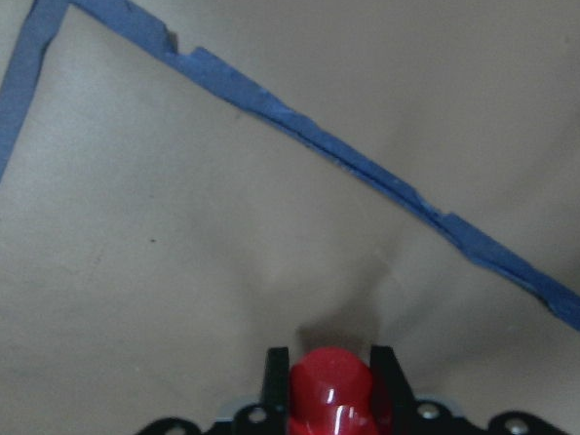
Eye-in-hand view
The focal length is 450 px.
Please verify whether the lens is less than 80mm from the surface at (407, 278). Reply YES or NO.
NO
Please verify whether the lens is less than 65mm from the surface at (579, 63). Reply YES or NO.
NO
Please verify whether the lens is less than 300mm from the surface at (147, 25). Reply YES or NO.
YES
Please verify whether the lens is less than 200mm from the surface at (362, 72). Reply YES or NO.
YES
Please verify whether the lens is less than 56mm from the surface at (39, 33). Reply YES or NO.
NO
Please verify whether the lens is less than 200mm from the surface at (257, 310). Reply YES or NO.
YES
